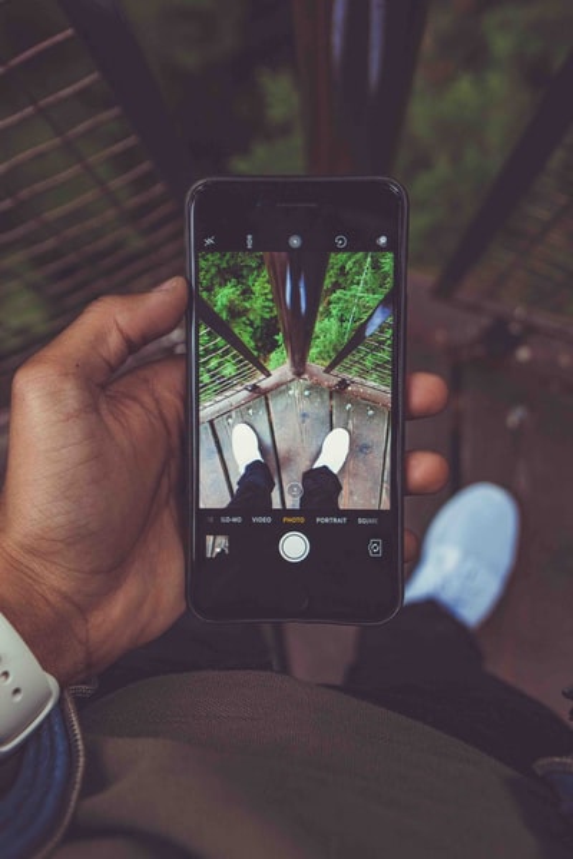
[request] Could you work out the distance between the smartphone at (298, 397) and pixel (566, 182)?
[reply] Roughly 18.9 centimetres.
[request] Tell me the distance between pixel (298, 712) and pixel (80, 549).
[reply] 9.5 centimetres
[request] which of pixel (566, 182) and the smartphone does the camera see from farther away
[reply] Pixel (566, 182) is the farther one.
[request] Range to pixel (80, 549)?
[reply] 45.7 centimetres.
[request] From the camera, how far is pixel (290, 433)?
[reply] I'd say 47.2 centimetres.
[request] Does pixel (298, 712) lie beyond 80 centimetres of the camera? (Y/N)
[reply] N
